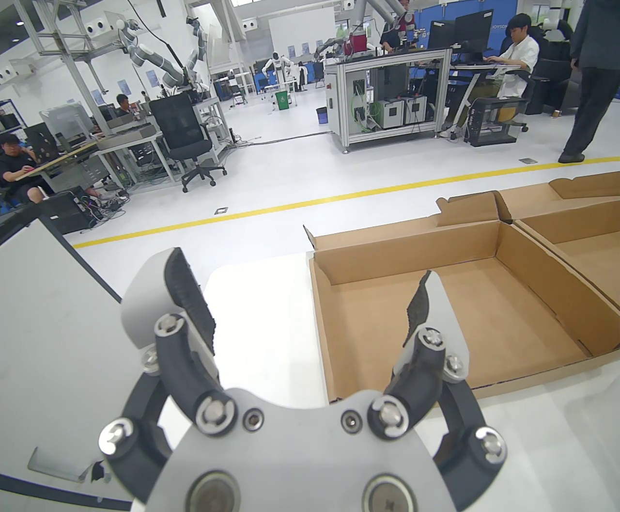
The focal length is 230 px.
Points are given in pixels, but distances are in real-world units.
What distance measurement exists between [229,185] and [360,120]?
5.930 ft

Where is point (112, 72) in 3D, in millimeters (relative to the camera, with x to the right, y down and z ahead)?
(-3285, -3238, 3659)

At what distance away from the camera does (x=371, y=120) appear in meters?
2.866

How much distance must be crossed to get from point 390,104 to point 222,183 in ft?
7.271

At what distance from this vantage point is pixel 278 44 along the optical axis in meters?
5.084

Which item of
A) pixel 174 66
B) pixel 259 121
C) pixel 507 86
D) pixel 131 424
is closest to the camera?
pixel 131 424

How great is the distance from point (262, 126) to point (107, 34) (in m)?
2.663

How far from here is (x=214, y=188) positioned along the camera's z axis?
9.236 feet

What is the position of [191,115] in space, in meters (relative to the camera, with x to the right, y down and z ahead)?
(-1.348, -1.759, 2.743)

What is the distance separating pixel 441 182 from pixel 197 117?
2875 mm

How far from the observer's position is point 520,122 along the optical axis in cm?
245.2

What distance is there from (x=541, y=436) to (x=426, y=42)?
409.8 cm

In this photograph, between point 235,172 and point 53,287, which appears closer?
point 53,287

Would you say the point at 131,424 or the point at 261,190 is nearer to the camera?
the point at 131,424

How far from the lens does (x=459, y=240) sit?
0.375 m

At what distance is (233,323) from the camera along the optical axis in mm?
384

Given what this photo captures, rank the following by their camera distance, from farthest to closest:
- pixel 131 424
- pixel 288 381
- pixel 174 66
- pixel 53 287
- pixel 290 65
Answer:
pixel 290 65, pixel 174 66, pixel 53 287, pixel 288 381, pixel 131 424

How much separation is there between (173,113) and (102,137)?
5.911 feet

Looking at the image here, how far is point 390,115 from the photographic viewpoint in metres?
2.708

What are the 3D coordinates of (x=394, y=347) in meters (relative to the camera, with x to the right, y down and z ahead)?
(0.121, 0.115, 0.301)

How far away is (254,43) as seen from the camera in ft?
17.211

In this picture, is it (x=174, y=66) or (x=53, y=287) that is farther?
(x=174, y=66)

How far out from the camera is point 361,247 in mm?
383
